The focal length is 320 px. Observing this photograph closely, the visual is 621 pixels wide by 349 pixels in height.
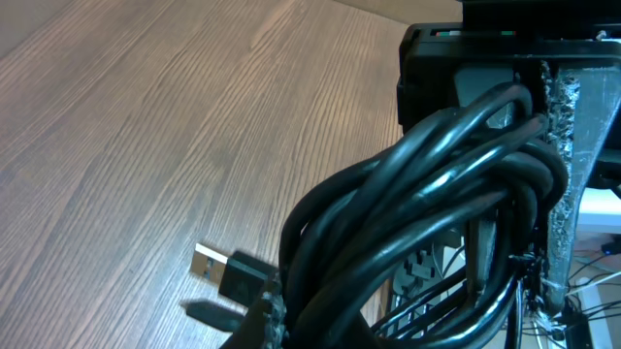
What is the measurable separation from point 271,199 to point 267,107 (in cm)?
18.8

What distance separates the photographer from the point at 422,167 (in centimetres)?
7.9

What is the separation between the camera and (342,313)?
0.07 m

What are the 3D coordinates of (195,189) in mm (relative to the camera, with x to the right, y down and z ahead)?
(-179, 22, 487)

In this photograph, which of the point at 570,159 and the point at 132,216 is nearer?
the point at 570,159

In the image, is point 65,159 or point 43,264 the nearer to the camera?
point 43,264

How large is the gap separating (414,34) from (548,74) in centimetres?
5.5

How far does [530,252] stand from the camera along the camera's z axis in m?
0.10

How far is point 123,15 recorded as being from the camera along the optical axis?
649 mm

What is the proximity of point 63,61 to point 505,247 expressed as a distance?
28.84 inches

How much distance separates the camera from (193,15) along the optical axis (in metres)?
0.68

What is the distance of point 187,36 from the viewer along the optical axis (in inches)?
25.54

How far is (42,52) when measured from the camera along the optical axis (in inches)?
22.44

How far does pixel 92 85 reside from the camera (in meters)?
0.55

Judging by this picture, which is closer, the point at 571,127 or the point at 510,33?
the point at 571,127

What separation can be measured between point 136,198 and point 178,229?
82 mm

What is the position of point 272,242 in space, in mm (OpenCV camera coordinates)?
(-58, 100, 465)

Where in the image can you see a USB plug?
[222,269]
